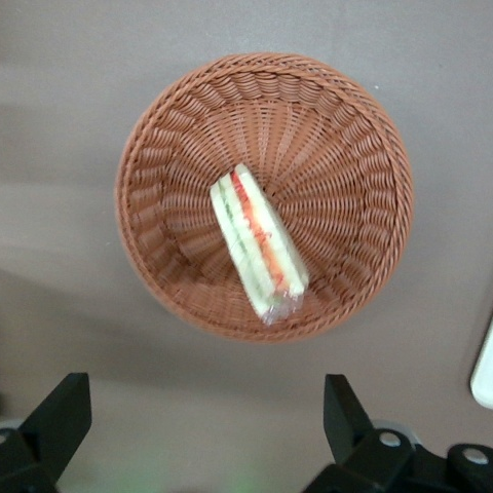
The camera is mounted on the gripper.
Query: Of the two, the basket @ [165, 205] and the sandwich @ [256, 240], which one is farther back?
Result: The basket
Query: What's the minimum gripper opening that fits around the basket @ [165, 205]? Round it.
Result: 29 centimetres
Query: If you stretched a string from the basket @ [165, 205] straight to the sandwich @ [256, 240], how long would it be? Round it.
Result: 13 centimetres
